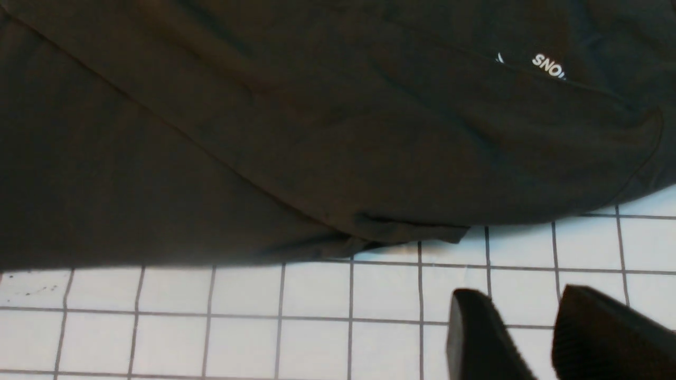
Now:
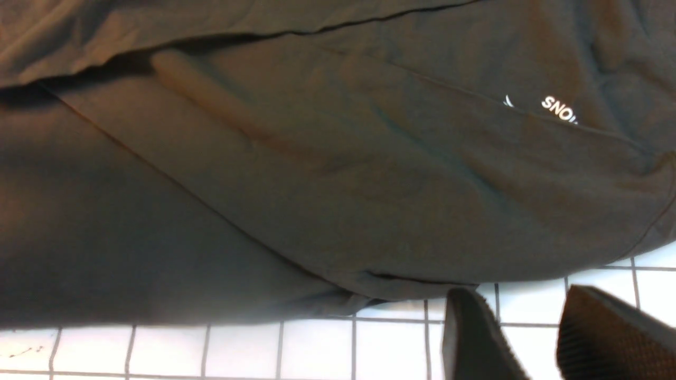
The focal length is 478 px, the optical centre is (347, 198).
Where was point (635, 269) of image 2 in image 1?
[619, 217]
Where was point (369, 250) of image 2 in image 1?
[366, 197]
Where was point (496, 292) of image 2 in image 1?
[486, 236]
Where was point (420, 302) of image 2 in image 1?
[414, 245]
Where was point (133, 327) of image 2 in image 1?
[142, 268]
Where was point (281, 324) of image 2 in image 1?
[282, 266]
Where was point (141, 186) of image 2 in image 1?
[148, 136]
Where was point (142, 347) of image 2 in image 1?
[151, 286]
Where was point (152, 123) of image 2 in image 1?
[157, 76]
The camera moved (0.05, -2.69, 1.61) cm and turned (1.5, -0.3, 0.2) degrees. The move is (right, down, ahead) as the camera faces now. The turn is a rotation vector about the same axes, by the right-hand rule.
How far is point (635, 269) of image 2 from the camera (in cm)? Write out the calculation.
Match in image 1: (619, 217)
Lens distortion: small
Without the rotation = (619, 217) rotated by (-1.5, 0.3, -0.2) degrees = (623, 229)
Parallax in y = 229 - 269 = -40 px
Pixels from centre = 229 - 198 = 31 px
Depth = (focal length · move down - pixels from centre · move ahead) / parallax = (478 · (-2.69) - 31 · 1.61) / (-40) = (-1285.82 - 49.91) / (-40) = -1335.73 / (-40) = 33.4 cm
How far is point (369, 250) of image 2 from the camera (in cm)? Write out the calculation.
Match in image 1: (366, 197)
Lens distortion: small
Without the rotation = (366, 197) rotated by (-1.5, 0.3, -0.2) degrees = (369, 209)
Parallax in y = 209 - 250 = -41 px
Pixels from centre = 209 - 198 = 11 px
Depth = (focal length · move down - pixels from centre · move ahead) / parallax = (478 · (-2.69) - 11 · 1.61) / (-41) = (-1285.82 - 17.71) / (-41) = -1303.53 / (-41) = 31.8 cm
